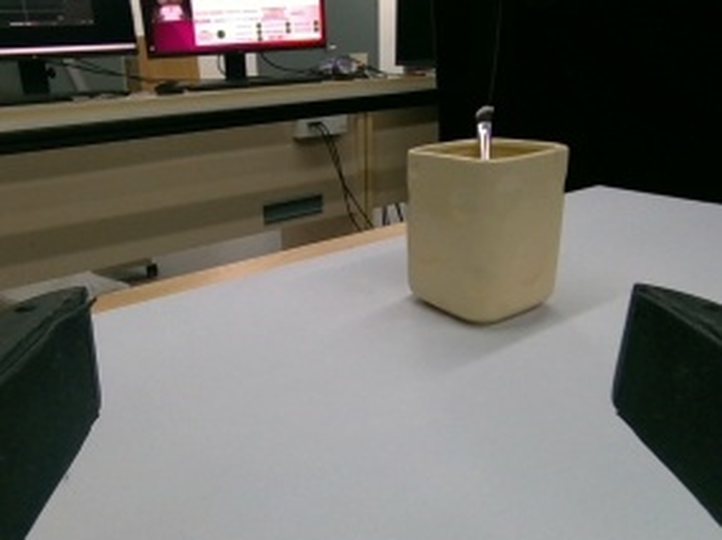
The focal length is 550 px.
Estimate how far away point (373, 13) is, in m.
3.284
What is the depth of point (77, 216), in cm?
139.7
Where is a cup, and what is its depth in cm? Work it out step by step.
Location: (485, 204)
Edges: (487, 160), (487, 320)
Size in pixels = 320 - 160 = 160 px
Physical size ≈ 10.2 cm
Distance = focal length × physical size / size in pixels = 550 × 10.2 / 160 = 35.1 cm
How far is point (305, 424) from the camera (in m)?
0.273
